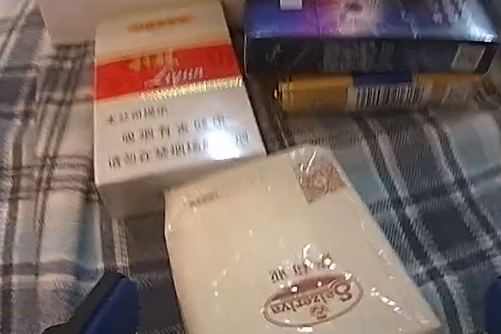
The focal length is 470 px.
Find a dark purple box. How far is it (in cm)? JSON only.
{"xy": [366, 22], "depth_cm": 16.3}
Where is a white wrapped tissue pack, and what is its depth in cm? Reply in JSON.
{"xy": [305, 288], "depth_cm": 10.9}
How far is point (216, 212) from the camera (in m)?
0.131
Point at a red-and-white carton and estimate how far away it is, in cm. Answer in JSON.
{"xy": [172, 106], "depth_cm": 15.4}
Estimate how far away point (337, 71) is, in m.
0.170
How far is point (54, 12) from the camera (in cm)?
17.9
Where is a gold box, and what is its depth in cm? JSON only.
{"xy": [382, 94], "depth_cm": 17.9}
